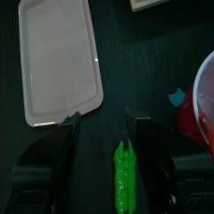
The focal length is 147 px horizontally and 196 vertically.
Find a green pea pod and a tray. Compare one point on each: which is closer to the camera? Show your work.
Green pea pod: pixel (123, 175), depth ≈ 22.7 cm
Tray: pixel (60, 50), depth ≈ 31.4 cm
Depths: 22.7 < 31.4
Closer: green pea pod
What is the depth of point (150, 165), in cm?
10.7
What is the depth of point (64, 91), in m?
0.29
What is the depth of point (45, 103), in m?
0.29
